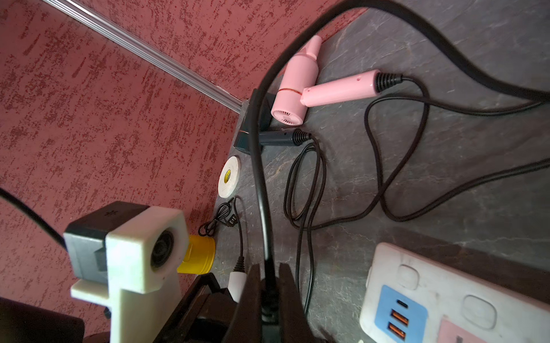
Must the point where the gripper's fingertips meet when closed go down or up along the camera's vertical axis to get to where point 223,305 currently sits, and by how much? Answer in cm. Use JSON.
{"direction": "down", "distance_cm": 3.5}

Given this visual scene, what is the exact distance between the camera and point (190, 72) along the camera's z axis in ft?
2.173

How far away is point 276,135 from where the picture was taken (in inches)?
15.47

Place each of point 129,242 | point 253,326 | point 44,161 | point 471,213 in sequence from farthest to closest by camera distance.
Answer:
point 44,161
point 471,213
point 129,242
point 253,326

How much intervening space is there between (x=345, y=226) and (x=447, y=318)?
0.404ft

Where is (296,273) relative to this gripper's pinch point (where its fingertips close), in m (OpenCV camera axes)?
(0.036, 0.093, 0.188)

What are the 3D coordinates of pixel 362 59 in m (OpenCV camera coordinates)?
(0.151, -0.168, 0.320)

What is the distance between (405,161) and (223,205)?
0.430 metres

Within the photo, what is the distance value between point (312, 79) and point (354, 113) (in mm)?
119

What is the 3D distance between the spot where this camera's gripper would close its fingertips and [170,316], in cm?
9.1

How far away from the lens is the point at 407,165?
0.716 feet

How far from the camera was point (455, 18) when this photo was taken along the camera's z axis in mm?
226

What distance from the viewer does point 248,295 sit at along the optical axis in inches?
2.91

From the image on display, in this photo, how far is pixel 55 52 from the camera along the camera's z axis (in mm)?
488

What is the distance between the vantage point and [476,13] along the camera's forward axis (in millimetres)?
210

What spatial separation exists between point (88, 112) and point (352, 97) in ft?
2.147

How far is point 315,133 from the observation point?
356 mm

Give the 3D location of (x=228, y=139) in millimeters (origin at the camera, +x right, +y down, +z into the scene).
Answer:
(-168, -103, 752)

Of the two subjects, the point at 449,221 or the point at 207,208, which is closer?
the point at 449,221

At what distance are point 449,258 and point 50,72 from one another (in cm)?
82.9

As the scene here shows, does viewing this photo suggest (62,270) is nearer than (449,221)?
No

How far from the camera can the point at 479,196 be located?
6.55 inches

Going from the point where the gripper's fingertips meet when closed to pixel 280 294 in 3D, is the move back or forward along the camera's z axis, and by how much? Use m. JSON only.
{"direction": "back", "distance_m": 0.019}

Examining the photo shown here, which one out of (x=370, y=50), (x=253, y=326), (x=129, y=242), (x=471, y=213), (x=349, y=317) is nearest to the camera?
(x=253, y=326)

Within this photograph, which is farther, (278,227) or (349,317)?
(278,227)

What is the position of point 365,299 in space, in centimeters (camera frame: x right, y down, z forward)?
(9.0, 11.6, 18.3)

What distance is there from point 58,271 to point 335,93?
71.8 cm
